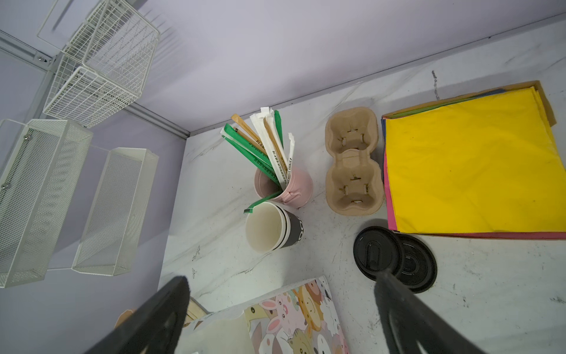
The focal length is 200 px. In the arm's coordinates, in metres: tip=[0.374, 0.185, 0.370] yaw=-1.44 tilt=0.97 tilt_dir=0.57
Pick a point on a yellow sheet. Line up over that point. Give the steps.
Yellow sheet: at (476, 171)
Where the gripper would land: (379, 265)
Offset right in the image ≈ 0.160 m
Offset up in the image ≈ 0.125 m
Image right, in the arm's axes = (cos(yaw), sin(yaw)) = (cos(-1.44), sin(-1.44)) = (0.130, -0.991)
Image up, in the arm's axes = (-sin(yaw), cos(yaw)) = (0.991, 0.130)
Move = offset right * image right + offset up * image up = 0.160 * (0.130, -0.991) + 0.125 * (0.991, 0.130) = (0.145, -0.142) m
New position = tip + move = (0.374, 0.185) + (0.145, -0.142) = (0.519, 0.043) m
Length of the move = sqrt(0.145^2 + (-0.142)^2) = 0.203 m
Already lined up (within 0.02 m)? 0.203 >= 0.02, so no
